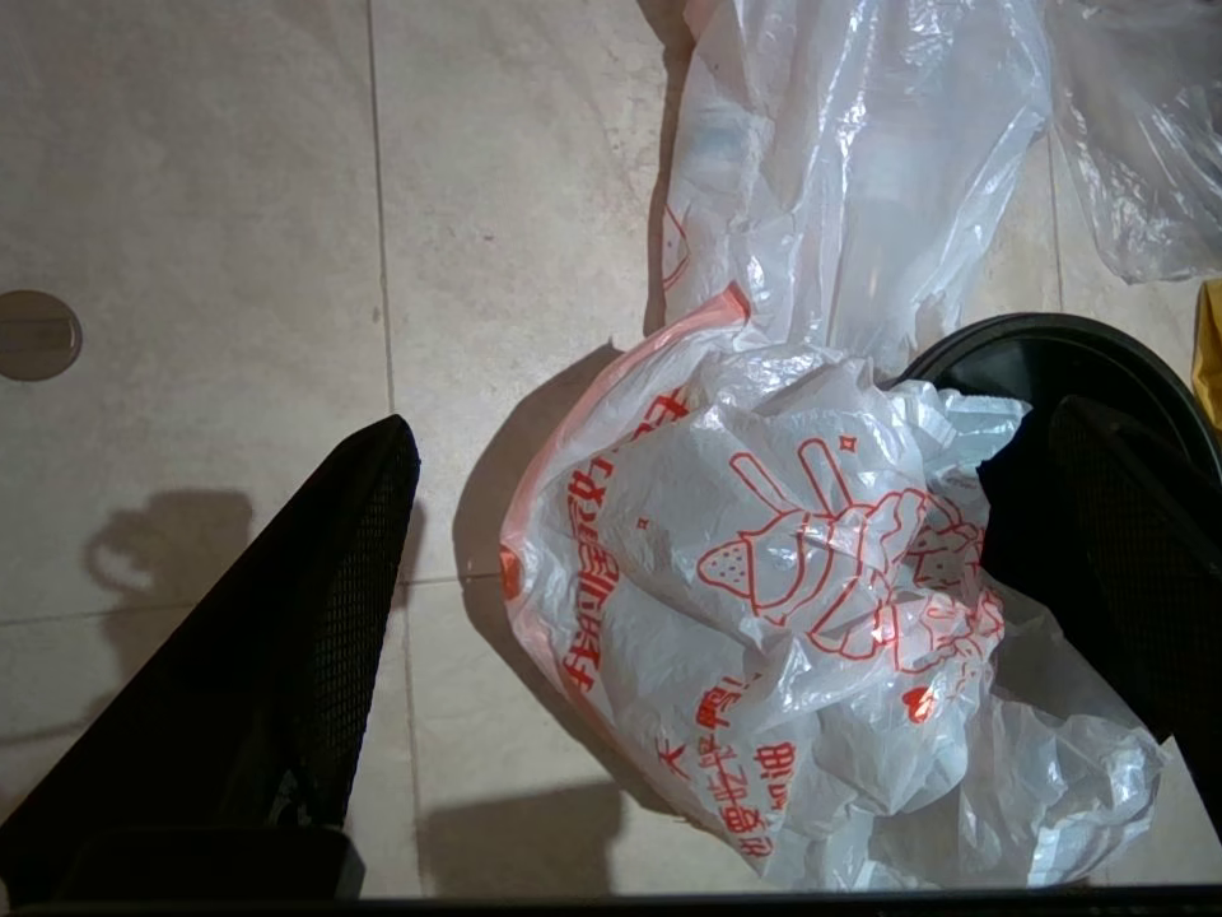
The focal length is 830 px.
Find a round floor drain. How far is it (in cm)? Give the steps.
Position in the image: (29, 335)
Edges: (20, 380), (35, 290)
Size in the image = sqrt((35 - 20)**2 + (380 - 290)**2) = 91 px
Actual size ~ 5.9 cm
Distance from the camera = focal length * actual size / size in the image = 830 * 5.9 / 91 = 53.8 cm
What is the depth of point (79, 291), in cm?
53.7
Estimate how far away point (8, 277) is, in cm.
52.5
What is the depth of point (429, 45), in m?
0.612
